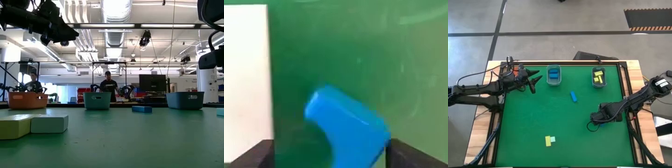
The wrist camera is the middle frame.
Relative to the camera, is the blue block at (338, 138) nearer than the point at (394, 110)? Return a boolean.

True

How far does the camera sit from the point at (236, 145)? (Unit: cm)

11.5

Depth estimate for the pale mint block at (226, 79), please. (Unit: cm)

10.8

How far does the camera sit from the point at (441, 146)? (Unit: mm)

152

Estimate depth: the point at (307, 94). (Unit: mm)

132

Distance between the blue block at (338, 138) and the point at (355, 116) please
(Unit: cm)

1.0

